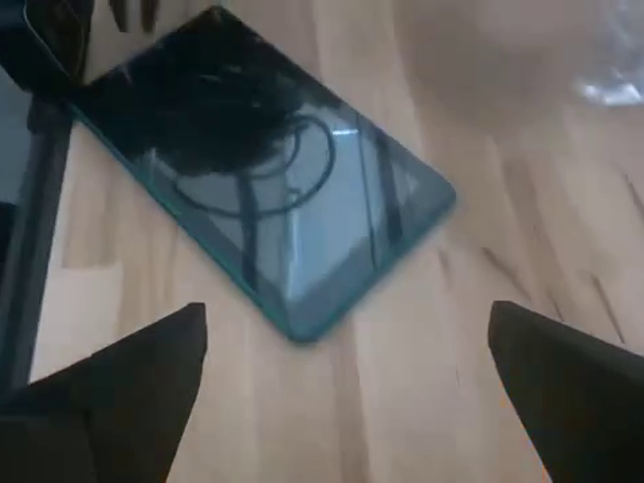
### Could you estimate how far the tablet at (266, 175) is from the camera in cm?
22.3 centimetres

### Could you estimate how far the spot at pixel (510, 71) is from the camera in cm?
25.7 centimetres

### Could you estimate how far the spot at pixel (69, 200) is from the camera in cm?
21.4 centimetres

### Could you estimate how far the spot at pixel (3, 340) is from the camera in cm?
18.3 centimetres

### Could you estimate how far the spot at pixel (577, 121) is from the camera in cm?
24.3 centimetres

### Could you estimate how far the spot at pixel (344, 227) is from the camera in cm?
21.2 centimetres

